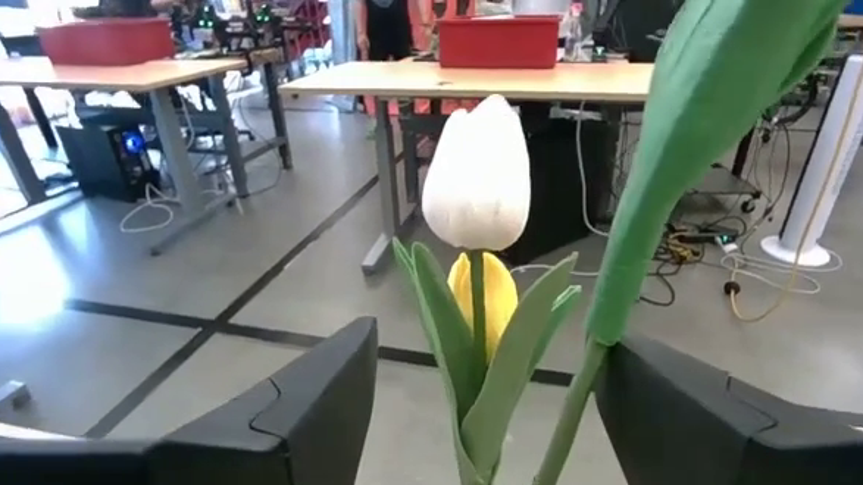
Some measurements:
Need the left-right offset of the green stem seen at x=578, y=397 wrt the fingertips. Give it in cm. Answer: 1.8 centimetres to the right
